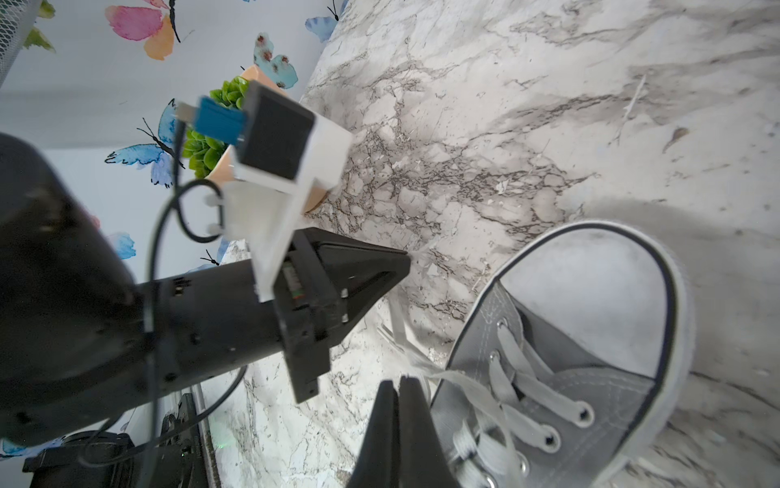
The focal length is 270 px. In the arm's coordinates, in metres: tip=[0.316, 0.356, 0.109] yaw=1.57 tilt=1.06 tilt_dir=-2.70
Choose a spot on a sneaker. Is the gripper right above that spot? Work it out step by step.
Sneaker: at (573, 354)
Spot straight below the gripper: (461, 394)
Gap right in the image ~ 0.051 m
Gap up in the image ~ 0.015 m
Image right, in the arm's axes = (cos(yaw), sin(yaw)) = (cos(1.57), sin(1.57)) = (0.001, 1.000)
Image up, in the arm's axes = (-sin(yaw), cos(yaw)) = (-1.000, 0.001)
Move = gap right * image right + gap up * image up = 0.051 * (0.001, 1.000) + 0.015 * (-1.000, 0.001) = (-0.015, 0.051) m
Target = tip + move = (0.316, 0.356) + (-0.015, 0.051) = (0.301, 0.407) m
Length of the move = sqrt((-0.015)**2 + 0.051**2) = 0.053 m
Lined up (within 0.02 m)? 0.053 >= 0.02, so no
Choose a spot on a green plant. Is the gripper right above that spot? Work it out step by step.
Green plant: at (204, 149)
Spot straight below the gripper: (461, 394)
Gap right in the image ~ -0.238 m
Gap up in the image ~ 0.217 m
Image right, in the arm's axes = (cos(yaw), sin(yaw)) = (cos(1.57), sin(1.57)) = (0.001, 1.000)
Image up, in the arm's axes = (-sin(yaw), cos(yaw)) = (-1.000, 0.001)
Move = gap right * image right + gap up * image up = -0.238 * (0.001, 1.000) + 0.217 * (-1.000, 0.001) = (-0.217, -0.238) m
Target = tip + move = (0.316, 0.356) + (-0.217, -0.238) = (0.099, 0.118) m
Length of the move = sqrt((-0.217)**2 + (-0.238)**2) = 0.322 m
Lined up (within 0.02 m)? 0.322 >= 0.02, so no
